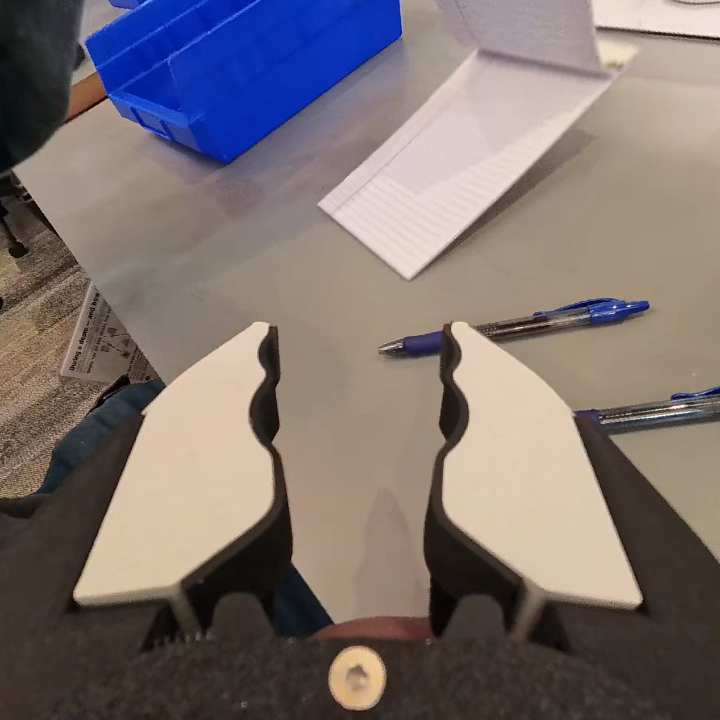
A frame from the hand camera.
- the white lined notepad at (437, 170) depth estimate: 34.0 centimetres.
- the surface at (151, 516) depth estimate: 7.1 centimetres.
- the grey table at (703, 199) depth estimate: 27.1 centimetres.
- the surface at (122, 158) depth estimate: 53.9 centimetres.
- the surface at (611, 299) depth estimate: 24.0 centimetres.
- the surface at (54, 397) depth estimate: 144.2 centimetres.
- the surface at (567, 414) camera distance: 9.2 centimetres.
